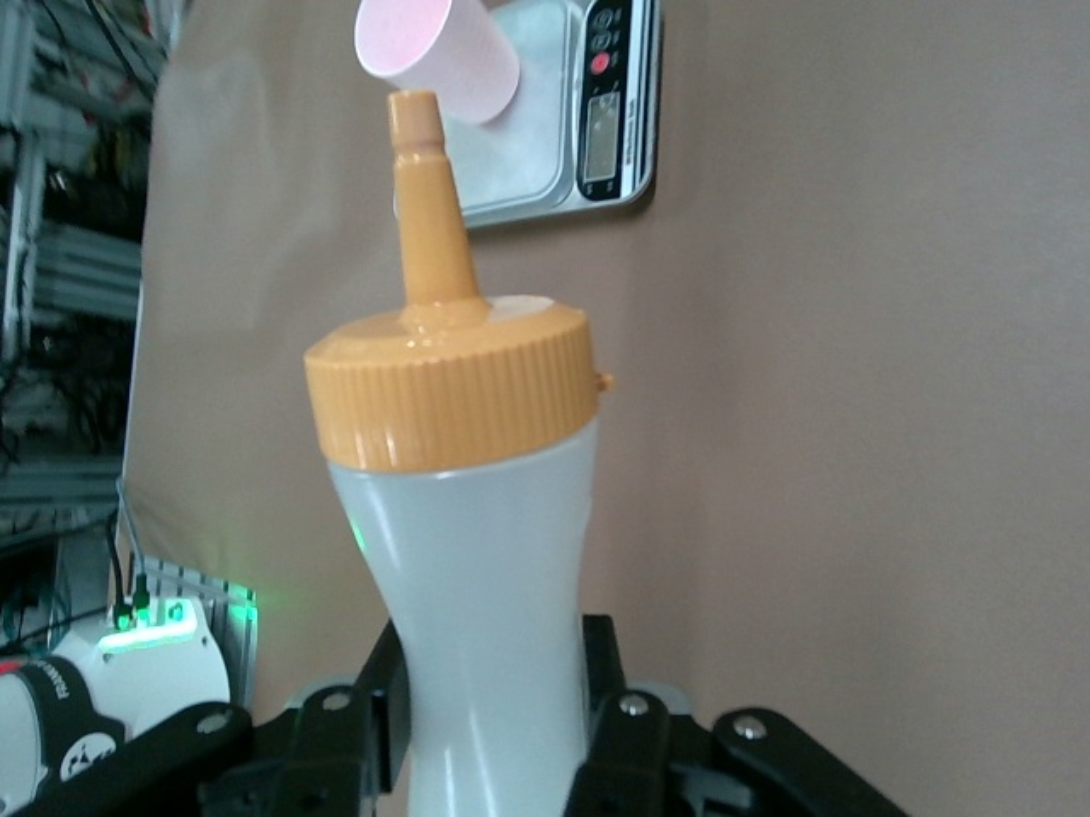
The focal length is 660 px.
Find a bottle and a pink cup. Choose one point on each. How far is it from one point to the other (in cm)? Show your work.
Bottle: at (455, 400), depth: about 9.0 cm
Pink cup: at (445, 46), depth: about 36.6 cm
Gap across the image: about 20.7 cm
Depth gap = 36.6 - 9.0 = 27.6 cm
Total distance = sqrt(gap across the image^2 + depth gap^2) = sqrt(20.7^2 + 27.6^2) = 34.5 cm
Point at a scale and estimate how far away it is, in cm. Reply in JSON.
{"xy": [569, 148], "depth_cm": 42.2}
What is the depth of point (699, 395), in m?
0.39
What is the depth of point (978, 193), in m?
0.32
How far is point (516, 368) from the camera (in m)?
0.09
